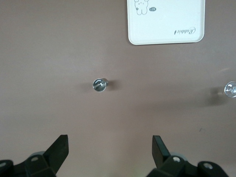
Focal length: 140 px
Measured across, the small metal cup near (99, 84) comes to 5.5 cm.
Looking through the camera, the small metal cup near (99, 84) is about 52.0 cm away.
